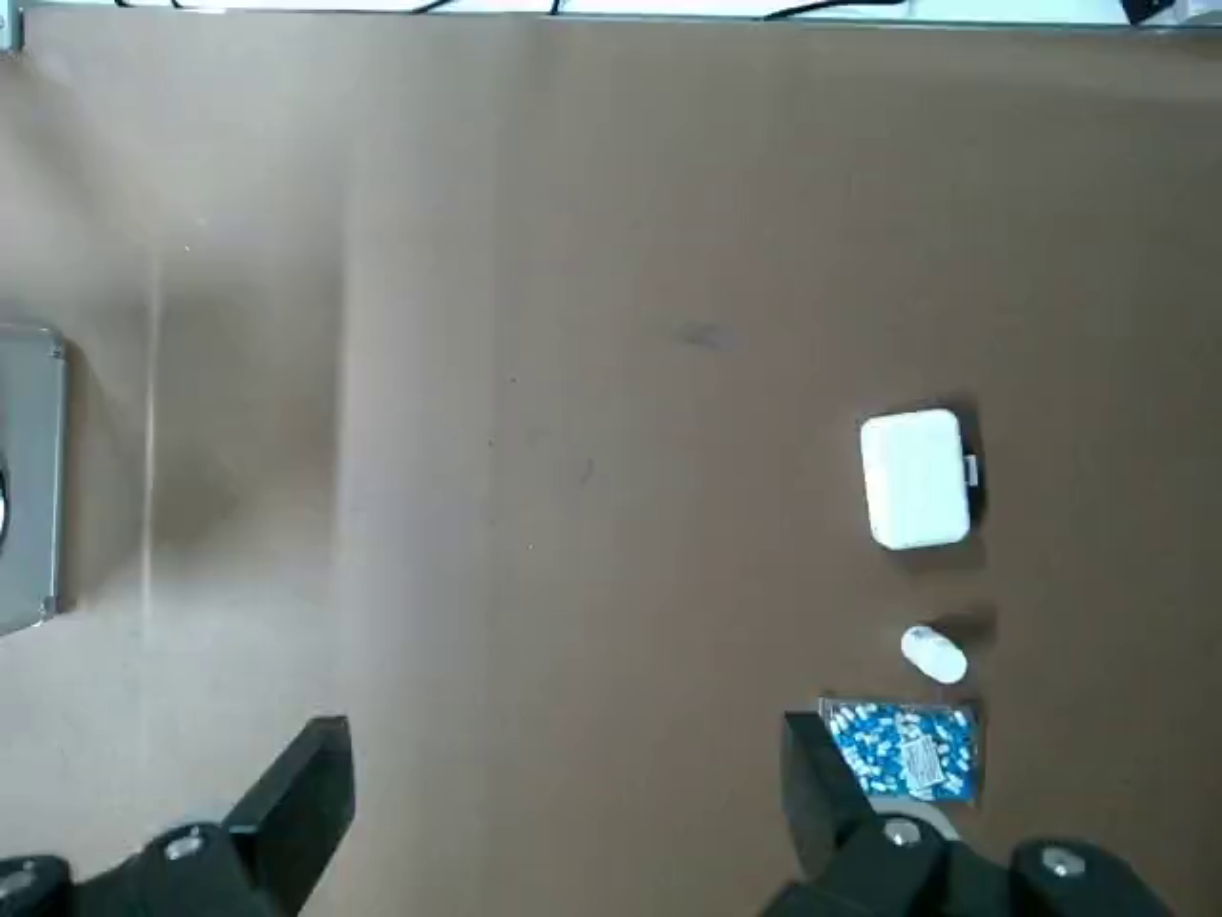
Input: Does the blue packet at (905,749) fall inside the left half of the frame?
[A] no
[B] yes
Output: A
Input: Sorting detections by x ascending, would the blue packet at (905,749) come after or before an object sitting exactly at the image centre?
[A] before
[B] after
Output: B
